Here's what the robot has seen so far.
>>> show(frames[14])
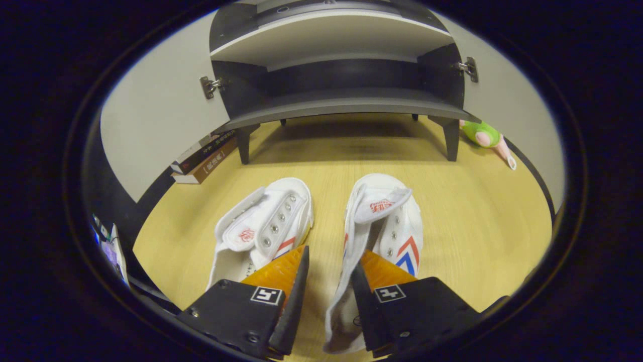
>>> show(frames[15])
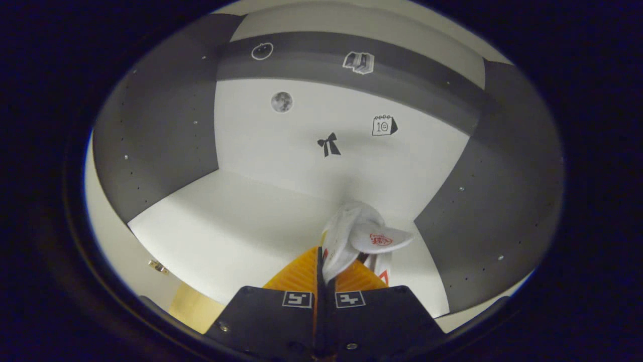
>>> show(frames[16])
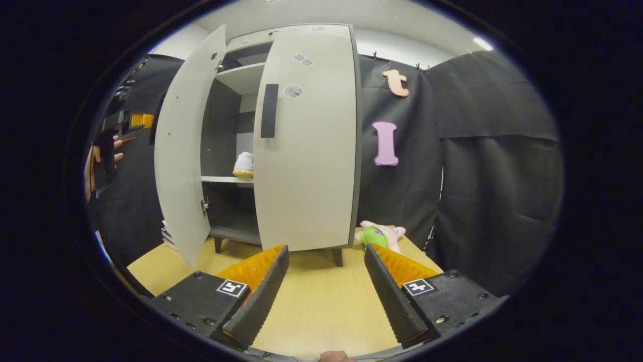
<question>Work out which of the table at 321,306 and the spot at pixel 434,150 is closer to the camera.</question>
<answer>the table at 321,306</answer>
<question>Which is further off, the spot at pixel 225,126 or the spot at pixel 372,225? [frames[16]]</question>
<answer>the spot at pixel 372,225</answer>
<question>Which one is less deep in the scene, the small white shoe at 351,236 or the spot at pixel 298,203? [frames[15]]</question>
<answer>the small white shoe at 351,236</answer>
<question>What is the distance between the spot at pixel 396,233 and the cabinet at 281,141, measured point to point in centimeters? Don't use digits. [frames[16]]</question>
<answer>sixty-six centimetres</answer>
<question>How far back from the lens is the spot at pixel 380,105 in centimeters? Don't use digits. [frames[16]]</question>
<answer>ninety centimetres</answer>
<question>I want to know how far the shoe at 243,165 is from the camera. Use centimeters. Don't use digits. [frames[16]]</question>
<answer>forty centimetres</answer>
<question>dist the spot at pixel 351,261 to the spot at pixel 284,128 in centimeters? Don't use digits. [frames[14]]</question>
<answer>forty-eight centimetres</answer>
